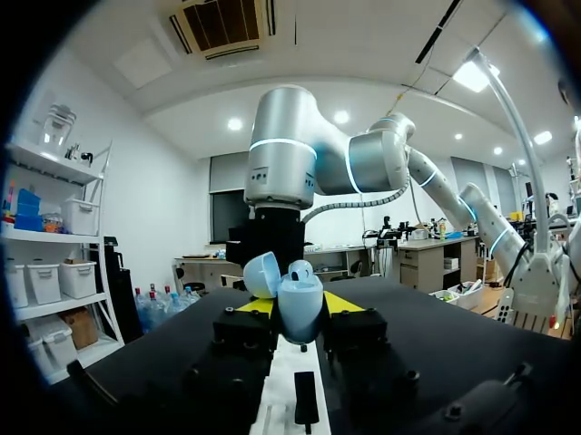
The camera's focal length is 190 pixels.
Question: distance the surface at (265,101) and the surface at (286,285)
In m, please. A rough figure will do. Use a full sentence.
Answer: The distance separating the surface at (265,101) and the surface at (286,285) is roughly 0.3 m.

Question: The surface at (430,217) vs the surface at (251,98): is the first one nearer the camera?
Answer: No.

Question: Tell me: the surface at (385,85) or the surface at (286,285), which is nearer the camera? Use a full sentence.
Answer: Looking at the surface at (385,85) and the surface at (286,285), the camera sits closer to the surface at (286,285).

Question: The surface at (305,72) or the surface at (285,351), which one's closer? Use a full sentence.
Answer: Looking at the surface at (285,351) and the surface at (305,72), what sits nearer the lens is the surface at (285,351).

